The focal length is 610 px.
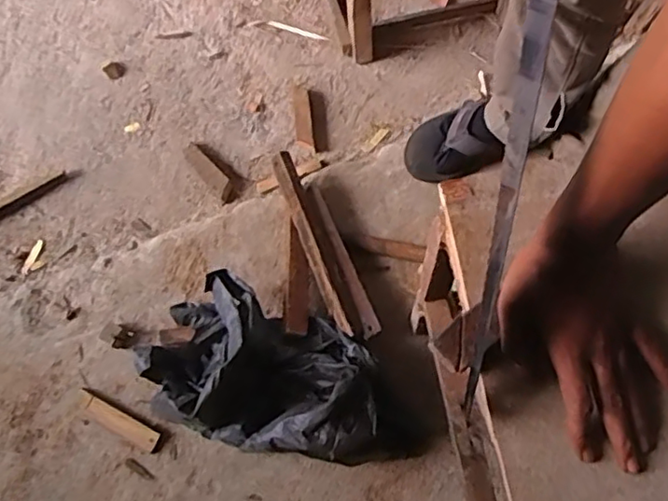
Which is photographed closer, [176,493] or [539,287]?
[539,287]

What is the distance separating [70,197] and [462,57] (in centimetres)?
72.6

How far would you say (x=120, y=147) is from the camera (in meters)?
1.071

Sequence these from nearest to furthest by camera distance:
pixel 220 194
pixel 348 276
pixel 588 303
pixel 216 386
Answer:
pixel 588 303 → pixel 216 386 → pixel 348 276 → pixel 220 194

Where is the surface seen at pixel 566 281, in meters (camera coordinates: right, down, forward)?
(0.166, 0.022, 0.426)

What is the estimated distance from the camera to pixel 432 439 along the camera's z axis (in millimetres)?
847

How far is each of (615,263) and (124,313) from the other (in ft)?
2.352

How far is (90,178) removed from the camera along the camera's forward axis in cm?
105.1

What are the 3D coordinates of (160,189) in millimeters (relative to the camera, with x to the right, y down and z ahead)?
(-291, -102, 1041)

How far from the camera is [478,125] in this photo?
3.079ft

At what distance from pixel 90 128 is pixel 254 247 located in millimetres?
387

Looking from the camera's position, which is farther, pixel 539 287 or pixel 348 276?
pixel 348 276

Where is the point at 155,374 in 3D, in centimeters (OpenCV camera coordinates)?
(-23.6, 16.4, 82.9)

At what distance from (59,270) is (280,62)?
1.698 feet

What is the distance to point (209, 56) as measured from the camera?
1134 millimetres

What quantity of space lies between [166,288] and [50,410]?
0.226 m

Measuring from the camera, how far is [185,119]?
3.552 feet

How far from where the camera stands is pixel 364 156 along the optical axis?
102.7 centimetres

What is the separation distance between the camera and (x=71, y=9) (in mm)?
1181

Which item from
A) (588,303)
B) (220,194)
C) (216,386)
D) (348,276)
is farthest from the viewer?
(220,194)

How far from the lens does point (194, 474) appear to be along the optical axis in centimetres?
84.9

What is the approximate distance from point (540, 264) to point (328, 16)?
33.65 inches

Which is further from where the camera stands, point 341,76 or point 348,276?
point 341,76
